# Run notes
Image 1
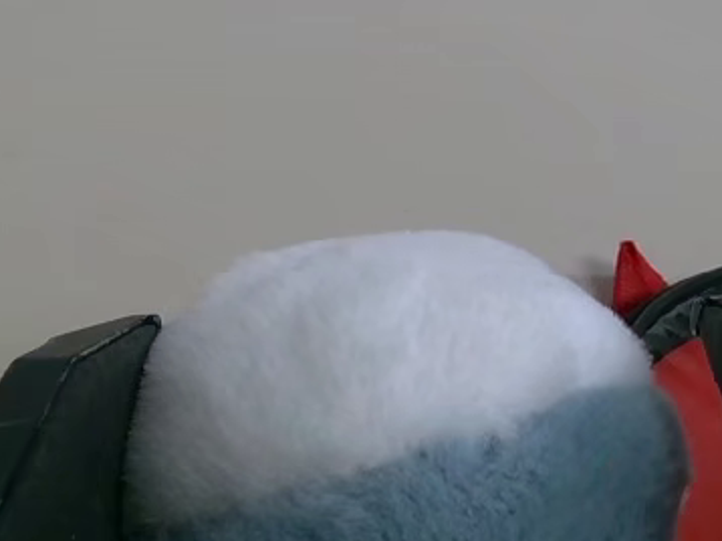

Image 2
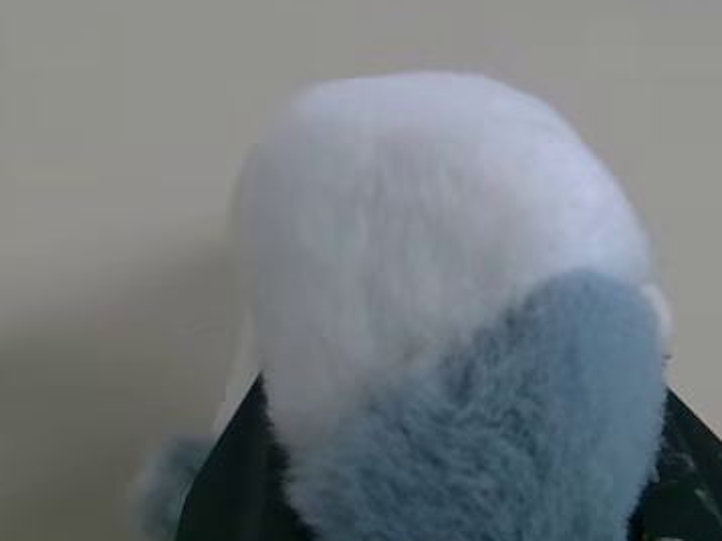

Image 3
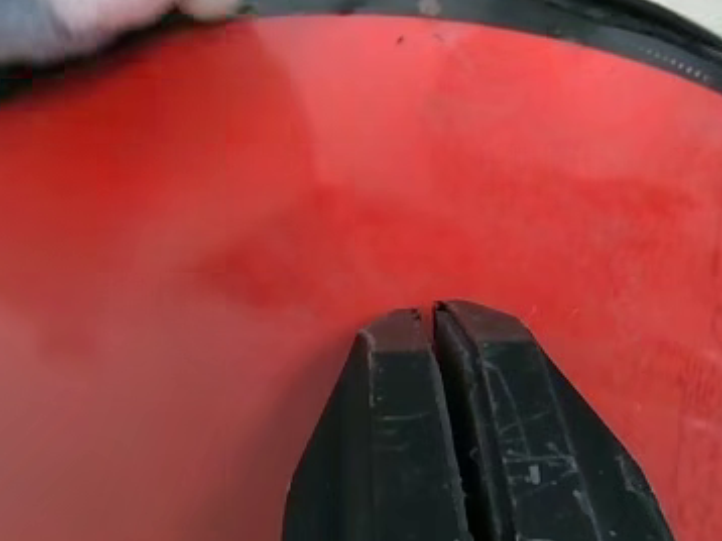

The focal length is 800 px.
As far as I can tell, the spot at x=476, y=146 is 127 mm from the camera.
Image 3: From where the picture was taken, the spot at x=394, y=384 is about 76 mm away.
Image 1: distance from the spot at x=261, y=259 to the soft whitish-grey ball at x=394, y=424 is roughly 30 mm
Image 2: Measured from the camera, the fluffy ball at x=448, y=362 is 64 mm away.
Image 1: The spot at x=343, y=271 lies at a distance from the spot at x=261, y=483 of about 25 mm.
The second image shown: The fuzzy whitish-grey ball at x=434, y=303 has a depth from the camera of 66 mm.
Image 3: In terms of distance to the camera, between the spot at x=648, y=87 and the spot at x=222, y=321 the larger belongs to the spot at x=648, y=87.
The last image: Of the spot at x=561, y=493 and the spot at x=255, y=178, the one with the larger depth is the spot at x=255, y=178.
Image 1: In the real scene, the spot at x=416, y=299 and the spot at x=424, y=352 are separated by 6 mm, point to point.
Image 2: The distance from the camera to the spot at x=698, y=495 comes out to 66 mm.
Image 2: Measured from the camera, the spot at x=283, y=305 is 71 mm away.
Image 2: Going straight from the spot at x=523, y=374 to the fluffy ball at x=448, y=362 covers 6 mm.
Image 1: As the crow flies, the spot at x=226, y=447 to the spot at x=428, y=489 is 21 mm.
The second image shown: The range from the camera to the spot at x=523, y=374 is 63 mm.
